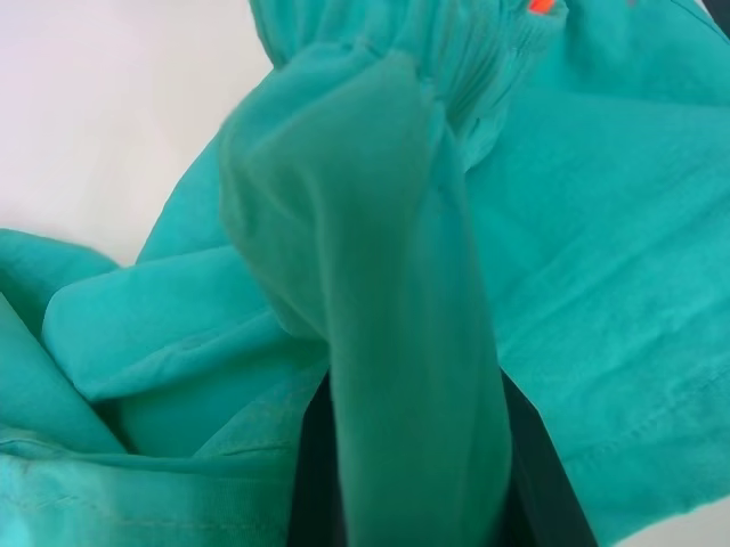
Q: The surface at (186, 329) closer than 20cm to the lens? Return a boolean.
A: true
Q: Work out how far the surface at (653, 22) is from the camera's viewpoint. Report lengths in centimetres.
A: 15cm
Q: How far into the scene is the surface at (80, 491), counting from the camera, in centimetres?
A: 9cm
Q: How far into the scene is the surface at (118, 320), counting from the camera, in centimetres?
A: 12cm
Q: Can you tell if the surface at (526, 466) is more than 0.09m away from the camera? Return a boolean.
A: false
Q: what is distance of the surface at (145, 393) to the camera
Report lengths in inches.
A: 5in
